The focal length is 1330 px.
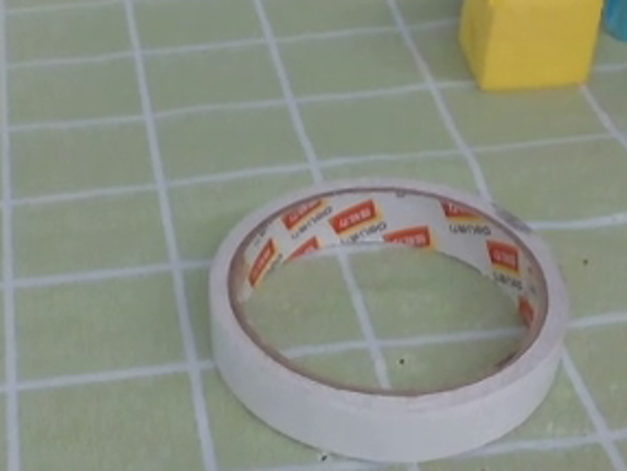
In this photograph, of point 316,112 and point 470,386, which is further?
point 316,112

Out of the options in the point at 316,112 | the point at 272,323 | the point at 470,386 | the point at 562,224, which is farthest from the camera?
the point at 316,112

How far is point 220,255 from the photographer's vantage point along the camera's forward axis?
37.8 centimetres

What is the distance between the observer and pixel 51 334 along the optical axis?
1.243 ft

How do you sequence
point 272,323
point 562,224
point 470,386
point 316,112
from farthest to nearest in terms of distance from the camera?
point 316,112
point 562,224
point 272,323
point 470,386

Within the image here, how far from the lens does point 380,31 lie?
1.712 ft

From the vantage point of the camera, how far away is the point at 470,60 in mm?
497

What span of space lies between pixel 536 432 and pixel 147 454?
3.97 inches

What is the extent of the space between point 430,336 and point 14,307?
122 millimetres

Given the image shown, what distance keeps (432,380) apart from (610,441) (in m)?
0.048

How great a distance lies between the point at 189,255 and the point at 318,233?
0.040m

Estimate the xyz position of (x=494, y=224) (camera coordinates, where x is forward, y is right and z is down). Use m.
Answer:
(0.394, 0.052, -0.003)

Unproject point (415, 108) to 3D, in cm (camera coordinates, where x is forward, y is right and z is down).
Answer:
(47.7, 3.6, -4.5)

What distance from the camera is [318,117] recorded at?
1.548 ft

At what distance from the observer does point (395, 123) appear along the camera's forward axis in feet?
1.541

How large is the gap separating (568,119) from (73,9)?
0.659 feet

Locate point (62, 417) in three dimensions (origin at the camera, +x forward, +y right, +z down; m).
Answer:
(0.353, -0.067, 0.049)

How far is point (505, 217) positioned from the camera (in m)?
0.395

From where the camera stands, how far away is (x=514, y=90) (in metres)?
0.486

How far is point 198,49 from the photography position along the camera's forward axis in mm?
511

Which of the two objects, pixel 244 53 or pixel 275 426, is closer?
pixel 275 426

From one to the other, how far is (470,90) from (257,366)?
0.589ft

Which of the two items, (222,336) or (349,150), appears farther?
(349,150)
